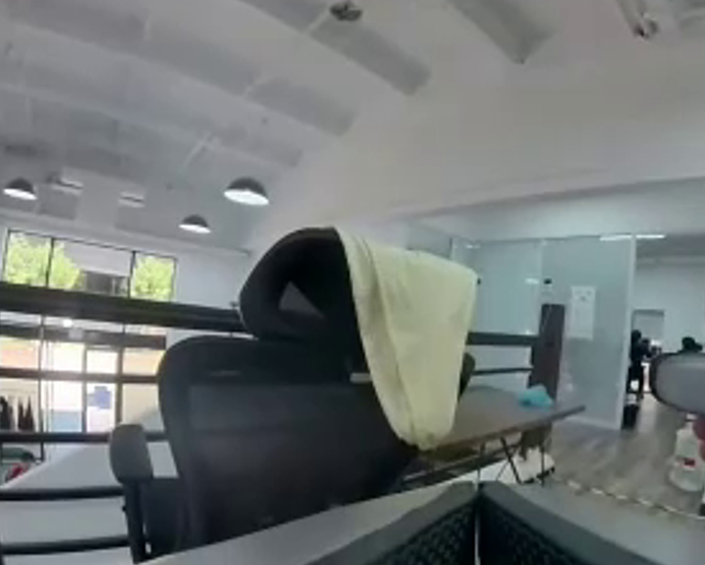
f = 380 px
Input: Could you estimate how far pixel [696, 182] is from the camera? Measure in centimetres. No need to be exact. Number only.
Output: 186
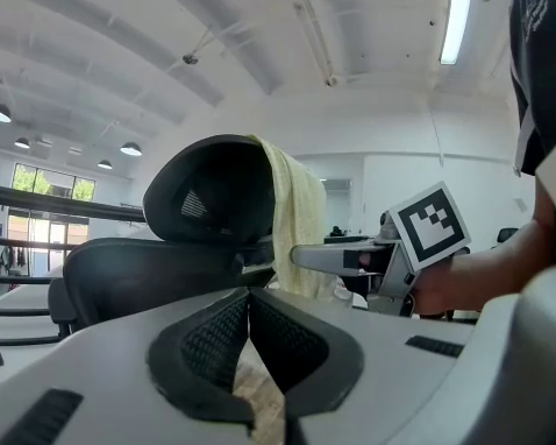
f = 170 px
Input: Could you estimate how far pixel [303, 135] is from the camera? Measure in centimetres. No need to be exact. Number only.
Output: 268
